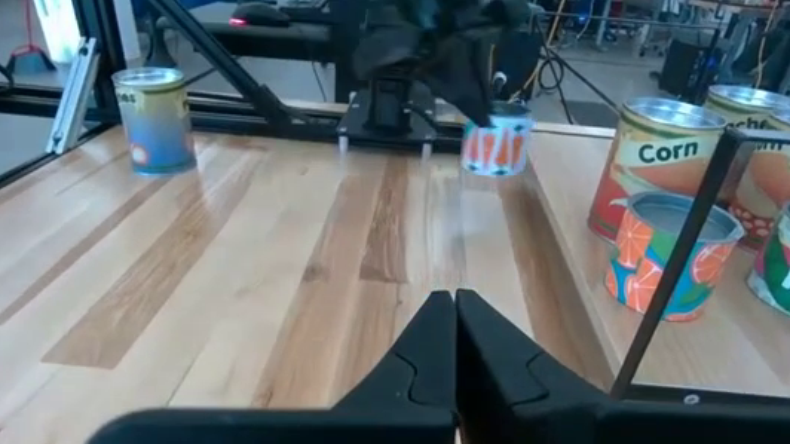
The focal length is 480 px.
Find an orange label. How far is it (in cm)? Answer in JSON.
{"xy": [498, 146], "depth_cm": 48.4}
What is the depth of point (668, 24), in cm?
374.6
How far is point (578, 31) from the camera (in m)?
4.147
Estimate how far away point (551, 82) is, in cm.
383.3
